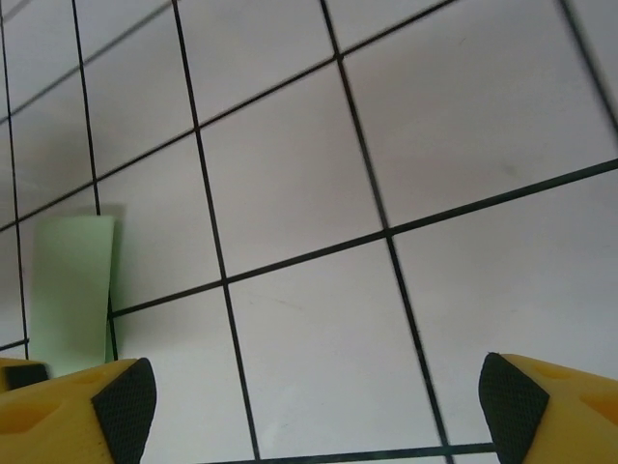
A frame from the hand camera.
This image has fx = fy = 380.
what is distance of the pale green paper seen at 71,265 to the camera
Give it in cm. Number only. 28.4
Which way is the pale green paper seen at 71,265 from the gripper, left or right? left
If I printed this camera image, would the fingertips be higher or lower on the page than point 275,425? higher
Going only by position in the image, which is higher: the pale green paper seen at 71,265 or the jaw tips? the pale green paper seen at 71,265
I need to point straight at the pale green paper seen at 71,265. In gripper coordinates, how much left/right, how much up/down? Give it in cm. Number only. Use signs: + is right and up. -18.1, -7.4
